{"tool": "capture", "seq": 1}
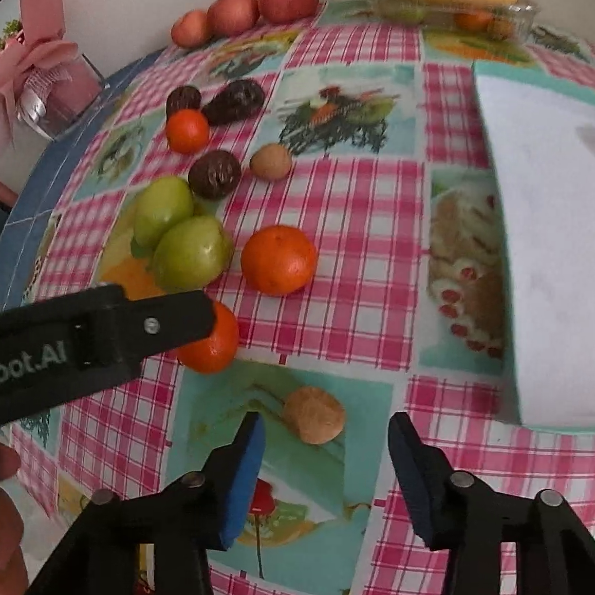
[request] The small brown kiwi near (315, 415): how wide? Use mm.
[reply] 28 mm.
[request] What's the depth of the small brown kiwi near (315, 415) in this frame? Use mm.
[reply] 132 mm.
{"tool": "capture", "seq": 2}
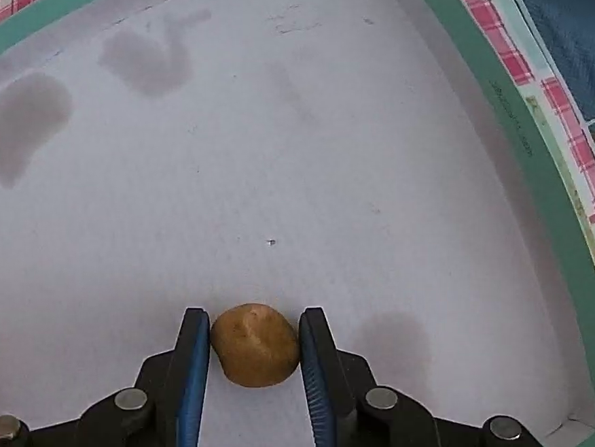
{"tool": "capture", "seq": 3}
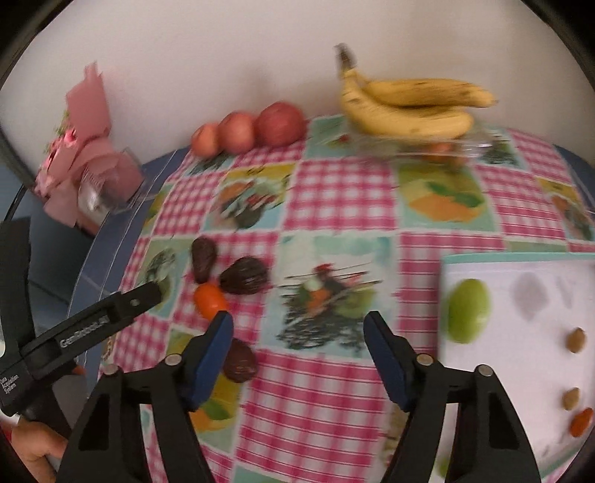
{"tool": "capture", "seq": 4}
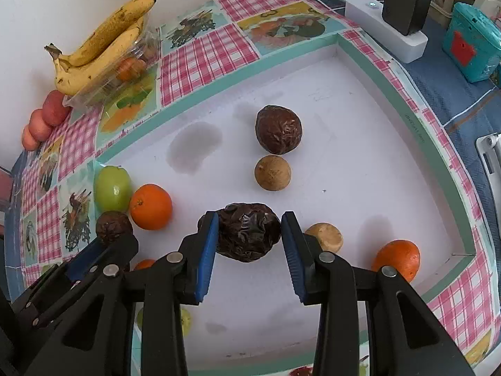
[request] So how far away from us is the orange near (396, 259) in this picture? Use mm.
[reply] 98 mm.
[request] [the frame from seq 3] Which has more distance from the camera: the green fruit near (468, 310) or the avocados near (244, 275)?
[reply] The avocados.
